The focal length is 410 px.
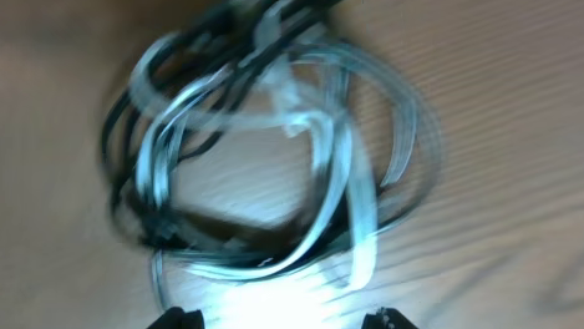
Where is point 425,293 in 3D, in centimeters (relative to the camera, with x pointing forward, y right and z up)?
(23.3, 7.8, -7.5)

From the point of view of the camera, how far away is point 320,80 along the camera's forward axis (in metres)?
0.203

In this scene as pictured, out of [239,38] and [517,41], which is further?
[517,41]

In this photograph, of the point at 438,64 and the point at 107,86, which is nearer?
the point at 107,86

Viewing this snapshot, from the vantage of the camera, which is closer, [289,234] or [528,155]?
[289,234]

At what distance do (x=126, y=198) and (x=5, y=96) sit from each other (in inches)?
2.68

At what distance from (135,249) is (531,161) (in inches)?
8.76

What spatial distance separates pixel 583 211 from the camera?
0.246 meters

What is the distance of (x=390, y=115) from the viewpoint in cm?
21.3

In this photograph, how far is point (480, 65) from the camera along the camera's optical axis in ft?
0.718

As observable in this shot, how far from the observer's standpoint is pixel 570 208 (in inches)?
9.60

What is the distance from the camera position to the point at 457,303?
238 mm

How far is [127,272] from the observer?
7.81 inches

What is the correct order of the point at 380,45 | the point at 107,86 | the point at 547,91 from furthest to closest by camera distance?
the point at 547,91
the point at 380,45
the point at 107,86

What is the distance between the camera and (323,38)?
0.199m

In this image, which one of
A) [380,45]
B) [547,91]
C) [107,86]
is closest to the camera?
[107,86]

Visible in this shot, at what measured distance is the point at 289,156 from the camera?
0.206m

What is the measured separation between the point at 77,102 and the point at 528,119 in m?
0.234

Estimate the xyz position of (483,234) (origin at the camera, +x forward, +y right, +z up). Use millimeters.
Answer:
(235, 111, -41)

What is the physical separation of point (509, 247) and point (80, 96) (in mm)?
246

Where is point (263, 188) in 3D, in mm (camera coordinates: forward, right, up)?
(206, -15, -12)

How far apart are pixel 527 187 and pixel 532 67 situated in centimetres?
6.7

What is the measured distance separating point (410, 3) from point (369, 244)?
0.126m
